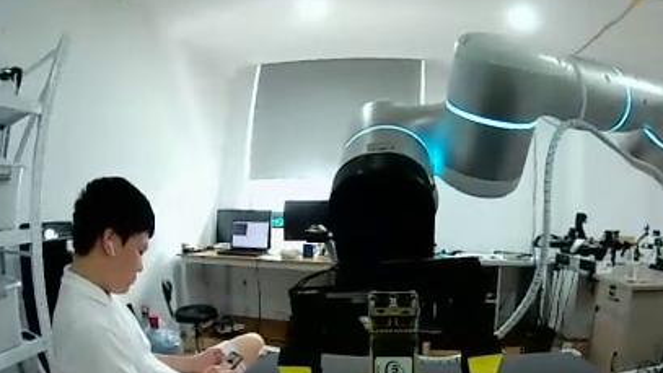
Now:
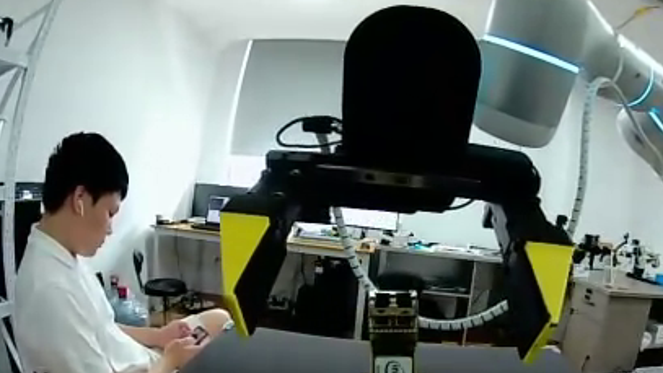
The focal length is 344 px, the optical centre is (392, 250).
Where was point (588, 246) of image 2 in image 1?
[609, 242]
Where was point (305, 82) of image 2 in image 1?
[317, 102]
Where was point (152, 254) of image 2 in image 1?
[180, 282]
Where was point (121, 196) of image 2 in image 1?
[149, 234]
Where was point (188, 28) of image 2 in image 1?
[195, 59]
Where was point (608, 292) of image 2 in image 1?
[631, 287]
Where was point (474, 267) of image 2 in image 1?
[499, 272]
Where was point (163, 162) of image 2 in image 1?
[184, 191]
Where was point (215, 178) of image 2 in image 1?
[237, 203]
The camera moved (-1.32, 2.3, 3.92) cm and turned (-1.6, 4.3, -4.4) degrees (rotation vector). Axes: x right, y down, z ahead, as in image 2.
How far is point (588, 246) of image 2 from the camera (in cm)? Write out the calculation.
Same point in image 1: (609, 242)
Lens distortion: too large to triangulate
Depth ≈ 194.1 cm
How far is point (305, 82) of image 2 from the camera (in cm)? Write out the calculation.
Same point in image 1: (317, 102)
Lens distortion: too large to triangulate
Depth ≈ 282.8 cm
